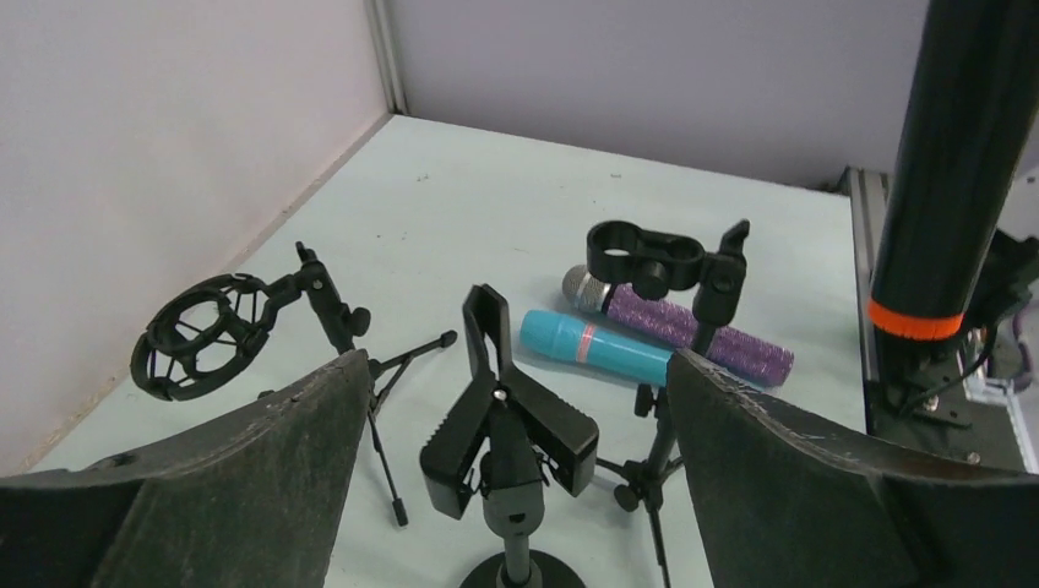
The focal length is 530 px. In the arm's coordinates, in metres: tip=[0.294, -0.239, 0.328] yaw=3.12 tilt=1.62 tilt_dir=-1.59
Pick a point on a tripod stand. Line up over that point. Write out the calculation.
Tripod stand: pixel (665, 263)
Where the gripper would land: (520, 394)
Offset right in the picture ~ 0.066 m
Offset up in the picture ~ 0.092 m
Picture right, in the arm's axes = (cos(yaw), sin(yaw)) = (cos(3.12), sin(3.12)) = (-1.000, 0.022)
Picture up, in the arm's axes = (-sin(yaw), cos(yaw)) = (-0.022, -1.000)
Move = offset right * picture right + offset up * picture up = 0.066 * (-1.000, 0.022) + 0.092 * (-0.022, -1.000) = (-0.068, -0.091) m
New position = tip + move = (0.294, -0.239) + (-0.068, -0.091) = (0.226, -0.330) m
Length of the move = sqrt((-0.068)**2 + (-0.091)**2) = 0.114 m
Lined up already (within 0.02 m)? 0.114 >= 0.02, so no
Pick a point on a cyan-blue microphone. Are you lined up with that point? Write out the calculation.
Cyan-blue microphone: pixel (556, 336)
Where the gripper would land: (520, 394)
Offset right in the picture ~ 0.020 m
Offset up in the picture ~ 0.235 m
Picture right, in the arm's axes = (cos(yaw), sin(yaw)) = (cos(3.12), sin(3.12)) = (-1.000, 0.022)
Picture up, in the arm's axes = (-sin(yaw), cos(yaw)) = (-0.022, -1.000)
Move = offset right * picture right + offset up * picture up = 0.020 * (-1.000, 0.022) + 0.235 * (-0.022, -1.000) = (-0.025, -0.235) m
New position = tip + move = (0.294, -0.239) + (-0.025, -0.235) = (0.269, -0.474) m
Length of the move = sqrt((-0.025)**2 + (-0.235)**2) = 0.236 m
Lined up (within 0.02 m)? 0.236 >= 0.02, so no
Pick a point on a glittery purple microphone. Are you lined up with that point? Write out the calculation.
Glittery purple microphone: pixel (751, 358)
Where the gripper would land: (520, 394)
Offset right in the picture ~ 0.206 m
Offset up in the picture ~ 0.212 m
Picture right, in the arm's axes = (cos(yaw), sin(yaw)) = (cos(3.12), sin(3.12)) = (-1.000, 0.022)
Picture up, in the arm's axes = (-sin(yaw), cos(yaw)) = (-0.022, -1.000)
Move = offset right * picture right + offset up * picture up = 0.206 * (-1.000, 0.022) + 0.212 * (-0.022, -1.000) = (-0.211, -0.207) m
New position = tip + move = (0.294, -0.239) + (-0.211, -0.207) = (0.083, -0.446) m
Length of the move = sqrt((-0.211)**2 + (-0.207)**2) = 0.296 m
Lined up (within 0.02 m)? 0.296 >= 0.02, so no
